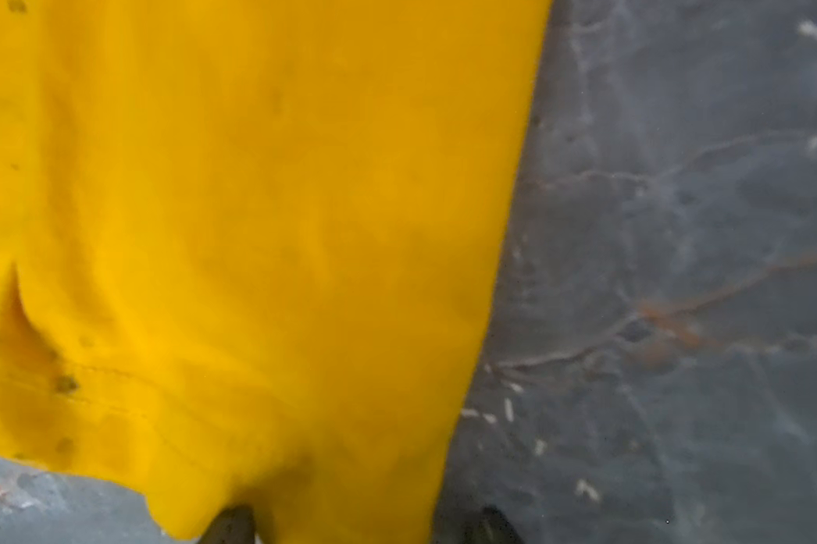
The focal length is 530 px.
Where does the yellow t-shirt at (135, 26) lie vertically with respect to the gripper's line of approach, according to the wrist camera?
Roughly 7.8 cm up.
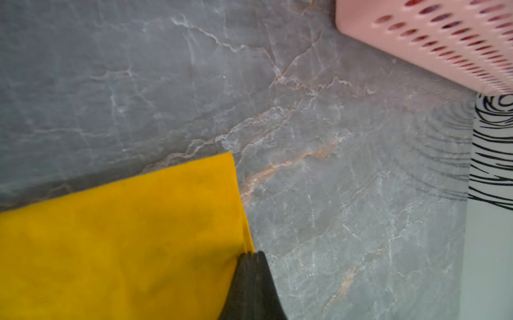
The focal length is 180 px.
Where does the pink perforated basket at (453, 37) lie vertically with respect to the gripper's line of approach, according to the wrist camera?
Roughly 10.3 cm up.
